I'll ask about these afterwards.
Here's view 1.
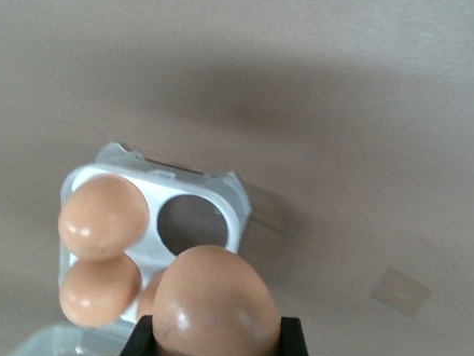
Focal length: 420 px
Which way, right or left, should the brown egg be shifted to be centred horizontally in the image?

right

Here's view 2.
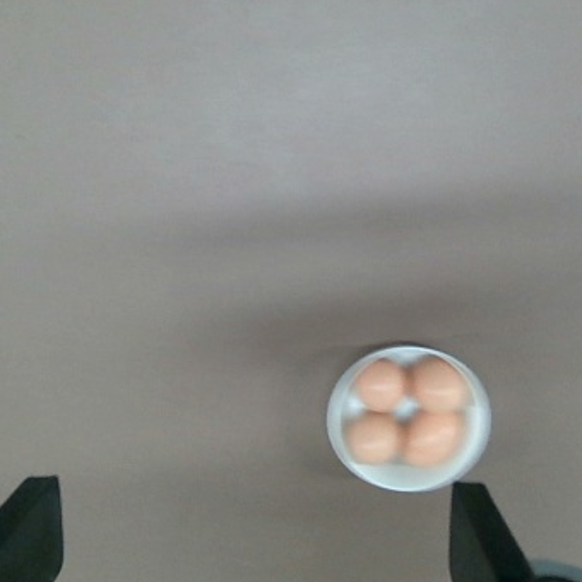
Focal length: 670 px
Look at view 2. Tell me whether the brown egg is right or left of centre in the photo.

right

